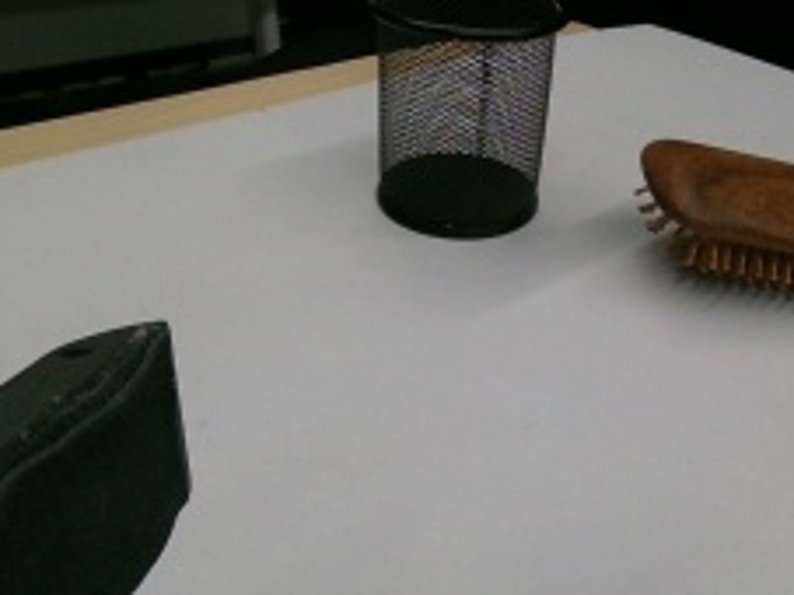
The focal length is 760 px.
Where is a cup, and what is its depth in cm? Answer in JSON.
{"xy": [494, 33], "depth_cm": 30.7}
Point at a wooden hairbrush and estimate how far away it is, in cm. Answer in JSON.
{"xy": [785, 225], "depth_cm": 31.8}
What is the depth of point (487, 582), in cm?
21.9
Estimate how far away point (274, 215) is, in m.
0.370
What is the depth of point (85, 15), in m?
1.509
